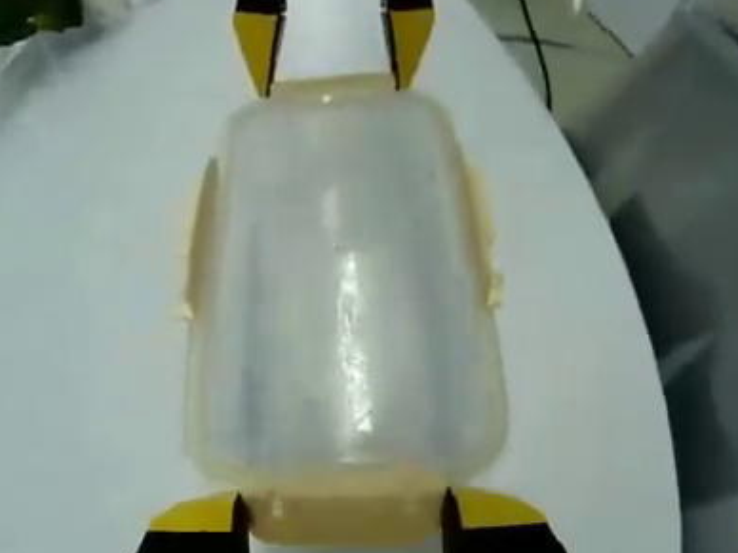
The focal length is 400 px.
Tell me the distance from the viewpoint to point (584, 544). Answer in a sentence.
The depth of point (584, 544) is 17.0 cm.
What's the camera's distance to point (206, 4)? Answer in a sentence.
In camera coordinates, point (206, 4) has a depth of 42.9 cm.
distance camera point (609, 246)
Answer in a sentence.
Point (609, 246) lies at roughly 26.1 cm from the camera.
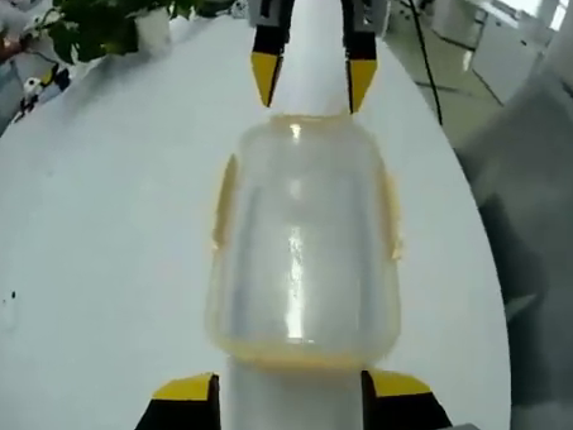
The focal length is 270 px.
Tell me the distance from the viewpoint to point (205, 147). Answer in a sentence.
The depth of point (205, 147) is 30.3 cm.
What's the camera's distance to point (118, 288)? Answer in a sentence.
In camera coordinates, point (118, 288) has a depth of 21.6 cm.
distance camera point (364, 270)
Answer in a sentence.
Point (364, 270) lies at roughly 22.1 cm from the camera.
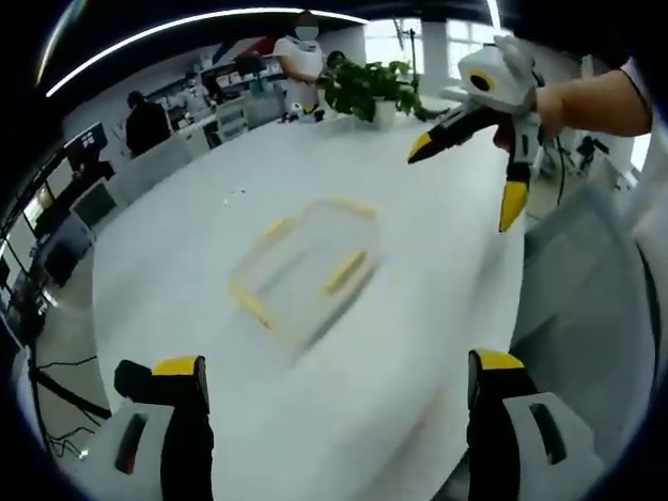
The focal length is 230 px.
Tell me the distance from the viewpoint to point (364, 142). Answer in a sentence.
The depth of point (364, 142) is 65.0 cm.
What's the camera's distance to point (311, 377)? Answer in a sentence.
In camera coordinates, point (311, 377) has a depth of 21.3 cm.
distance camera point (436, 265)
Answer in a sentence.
Point (436, 265) lies at roughly 29.7 cm from the camera.
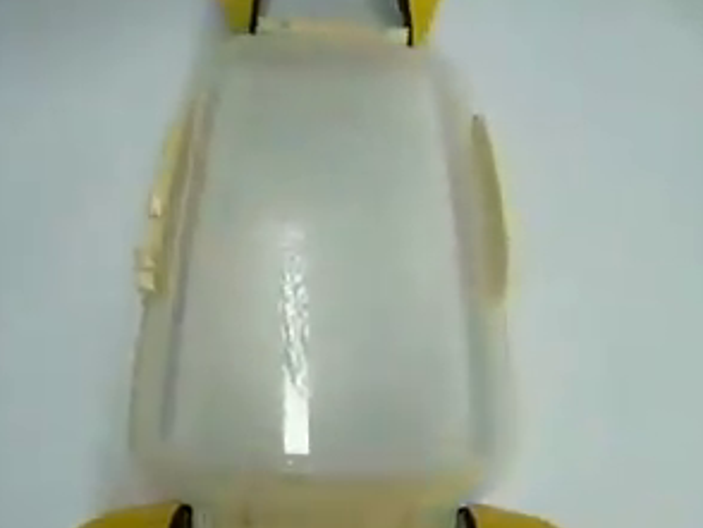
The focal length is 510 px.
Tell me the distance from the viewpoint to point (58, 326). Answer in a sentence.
The depth of point (58, 326) is 14.4 cm.
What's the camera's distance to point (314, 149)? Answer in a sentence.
In camera coordinates, point (314, 149) has a depth of 18.2 cm.
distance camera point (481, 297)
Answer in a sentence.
Point (481, 297) lies at roughly 16.6 cm from the camera.
